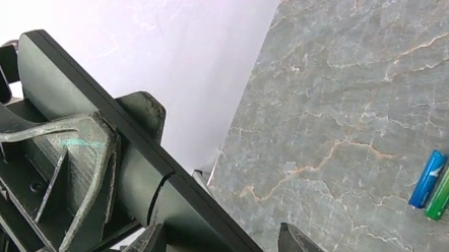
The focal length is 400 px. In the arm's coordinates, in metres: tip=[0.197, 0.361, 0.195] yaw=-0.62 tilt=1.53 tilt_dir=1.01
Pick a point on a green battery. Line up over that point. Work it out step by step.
Green battery: at (445, 189)
Going straight down, the gripper lands at: (221, 233)
Offset right in the image ≈ -0.003 m
Offset up in the image ≈ 0.079 m
Image right, in the arm's axes = (cos(yaw), sin(yaw)) = (cos(-0.62), sin(-0.62)) = (0.814, -0.581)
Image up, in the arm's axes = (-sin(yaw), cos(yaw)) = (0.581, 0.814)
Move = offset right · image right + offset up · image up = -0.003 · (0.814, -0.581) + 0.079 · (0.581, 0.814) = (0.043, 0.066) m
New position = tip + move = (0.197, 0.361) + (0.043, 0.066) = (0.240, 0.427) m
Length of the move = √(0.043² + 0.066²) = 0.079 m
Lined up to begin with (within 0.02 m)? 0.079 ≥ 0.02, so no
